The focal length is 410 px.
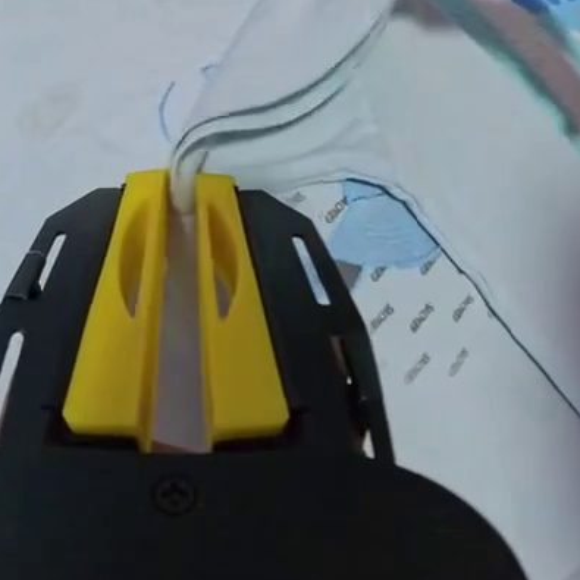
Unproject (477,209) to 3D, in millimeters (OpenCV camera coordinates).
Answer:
(122, -45, 253)

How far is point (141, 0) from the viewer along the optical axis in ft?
0.705

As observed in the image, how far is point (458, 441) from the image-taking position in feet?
0.739

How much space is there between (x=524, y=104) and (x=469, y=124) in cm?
8.0

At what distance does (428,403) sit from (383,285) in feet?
0.225

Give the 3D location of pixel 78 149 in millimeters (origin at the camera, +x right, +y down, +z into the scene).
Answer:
(-112, -72, 190)

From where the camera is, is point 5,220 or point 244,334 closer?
point 244,334

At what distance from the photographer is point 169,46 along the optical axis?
215 millimetres

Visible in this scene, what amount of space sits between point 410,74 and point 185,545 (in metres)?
0.284

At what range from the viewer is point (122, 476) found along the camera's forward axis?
5.4 centimetres

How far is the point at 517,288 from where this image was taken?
0.830ft

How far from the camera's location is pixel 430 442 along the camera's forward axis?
0.723ft

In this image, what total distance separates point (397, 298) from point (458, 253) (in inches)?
2.03

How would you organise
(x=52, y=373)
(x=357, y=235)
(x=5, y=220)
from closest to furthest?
(x=52, y=373) → (x=5, y=220) → (x=357, y=235)

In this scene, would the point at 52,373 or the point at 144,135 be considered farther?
the point at 144,135

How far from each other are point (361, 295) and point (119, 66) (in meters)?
0.192

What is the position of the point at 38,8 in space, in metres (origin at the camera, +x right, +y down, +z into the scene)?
(-0.161, -0.181, 0.191)

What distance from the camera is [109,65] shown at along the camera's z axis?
0.201 meters

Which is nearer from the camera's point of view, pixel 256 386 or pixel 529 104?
pixel 256 386

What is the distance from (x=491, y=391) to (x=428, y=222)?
0.349 feet

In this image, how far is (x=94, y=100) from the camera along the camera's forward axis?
0.195m

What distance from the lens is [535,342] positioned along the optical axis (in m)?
0.251

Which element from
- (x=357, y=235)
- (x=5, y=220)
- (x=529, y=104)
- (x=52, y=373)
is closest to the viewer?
(x=52, y=373)
